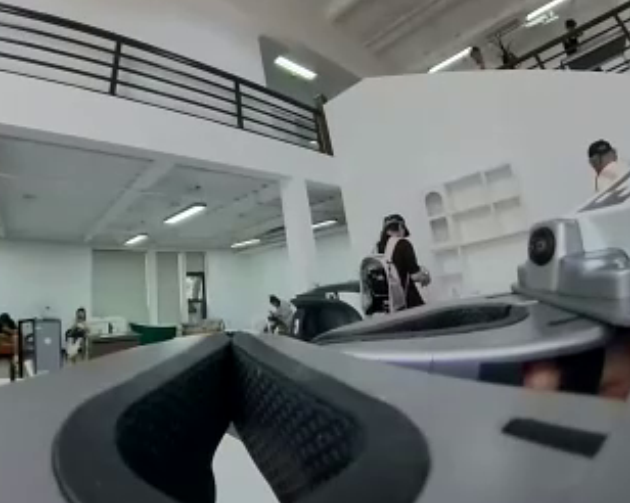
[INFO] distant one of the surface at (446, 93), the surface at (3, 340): The surface at (3, 340)
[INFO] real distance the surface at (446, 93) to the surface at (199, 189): 3.58m
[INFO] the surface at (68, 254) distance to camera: 5.63m
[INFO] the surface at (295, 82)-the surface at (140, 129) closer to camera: The surface at (140, 129)
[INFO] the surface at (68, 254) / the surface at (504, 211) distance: 7.86m
